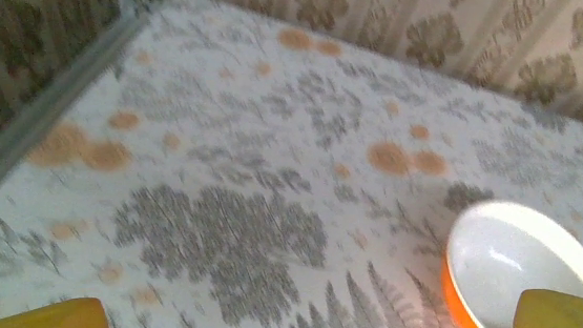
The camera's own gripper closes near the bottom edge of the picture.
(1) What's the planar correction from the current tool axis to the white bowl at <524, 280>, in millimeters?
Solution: 167 right and 142 down
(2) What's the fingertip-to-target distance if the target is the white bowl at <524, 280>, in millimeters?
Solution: 277
